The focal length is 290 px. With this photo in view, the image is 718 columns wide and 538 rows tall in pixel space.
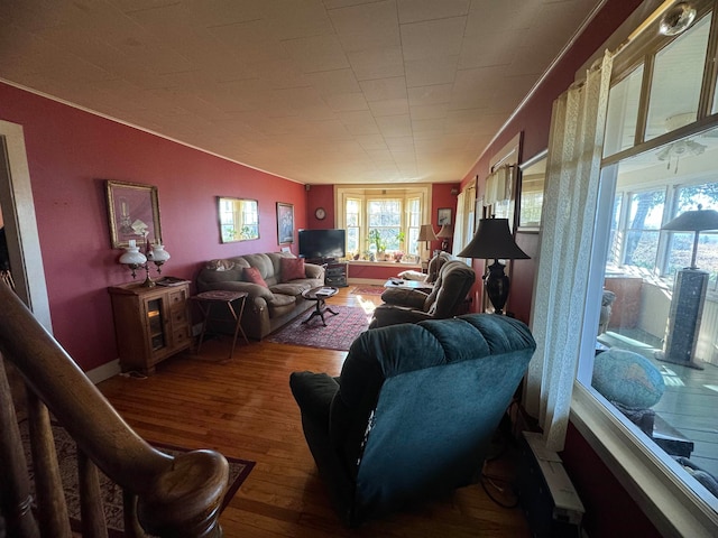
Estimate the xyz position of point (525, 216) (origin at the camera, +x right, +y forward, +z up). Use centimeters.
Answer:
(127, 221, 40)

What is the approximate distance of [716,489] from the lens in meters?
0.93

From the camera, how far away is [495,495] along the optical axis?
1599 millimetres

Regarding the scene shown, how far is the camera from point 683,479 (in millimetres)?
942

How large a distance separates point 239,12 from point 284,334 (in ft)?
10.6

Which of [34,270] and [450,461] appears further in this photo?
[34,270]

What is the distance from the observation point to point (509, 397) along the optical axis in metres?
1.35

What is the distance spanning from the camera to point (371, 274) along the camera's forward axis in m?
6.96

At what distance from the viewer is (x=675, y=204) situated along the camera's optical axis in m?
1.15

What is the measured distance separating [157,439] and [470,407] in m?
2.03

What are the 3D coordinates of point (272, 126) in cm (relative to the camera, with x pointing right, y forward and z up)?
(-85, 284, 140)

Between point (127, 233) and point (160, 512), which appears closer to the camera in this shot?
point (160, 512)

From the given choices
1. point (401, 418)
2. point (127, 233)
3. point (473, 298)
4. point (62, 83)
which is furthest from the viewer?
point (473, 298)

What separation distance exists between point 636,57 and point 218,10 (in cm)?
179

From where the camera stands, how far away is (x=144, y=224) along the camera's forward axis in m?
2.97

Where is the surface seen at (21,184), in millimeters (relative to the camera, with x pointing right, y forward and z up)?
(-2409, 2074, 605)

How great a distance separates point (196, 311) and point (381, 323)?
93.7 inches

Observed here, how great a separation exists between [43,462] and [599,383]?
2049 millimetres

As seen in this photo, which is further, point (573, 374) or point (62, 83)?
point (62, 83)

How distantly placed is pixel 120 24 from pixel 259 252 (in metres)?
3.88

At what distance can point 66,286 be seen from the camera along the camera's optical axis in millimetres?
2381

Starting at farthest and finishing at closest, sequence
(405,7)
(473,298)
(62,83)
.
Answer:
(473,298), (62,83), (405,7)

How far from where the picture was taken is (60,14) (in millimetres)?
1369
